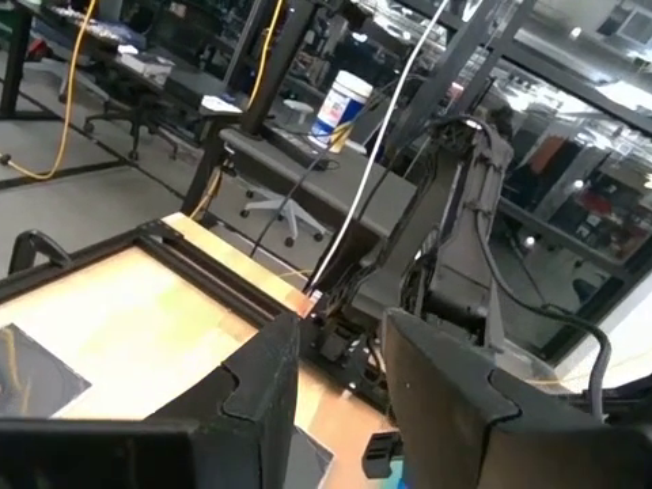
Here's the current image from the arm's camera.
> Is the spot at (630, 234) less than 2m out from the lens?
No
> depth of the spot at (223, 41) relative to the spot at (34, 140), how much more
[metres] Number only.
0.82
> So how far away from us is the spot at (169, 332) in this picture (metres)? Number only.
0.59
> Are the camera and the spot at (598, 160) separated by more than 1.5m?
Yes
